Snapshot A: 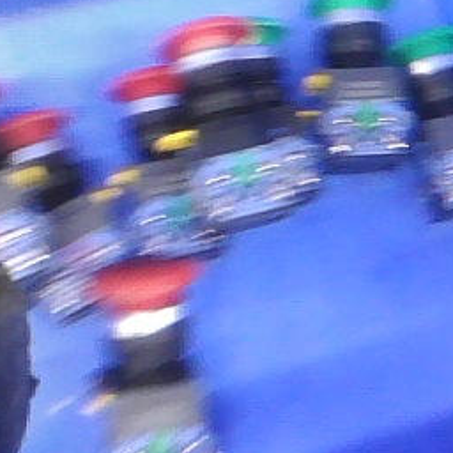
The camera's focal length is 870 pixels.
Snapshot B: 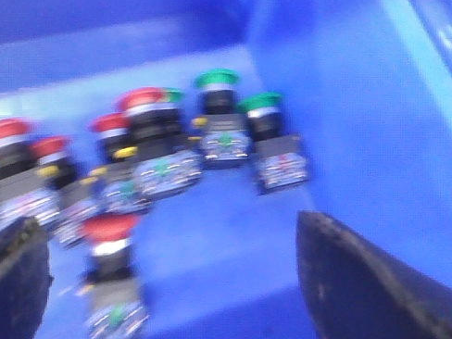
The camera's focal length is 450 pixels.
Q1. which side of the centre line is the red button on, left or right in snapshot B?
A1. Left

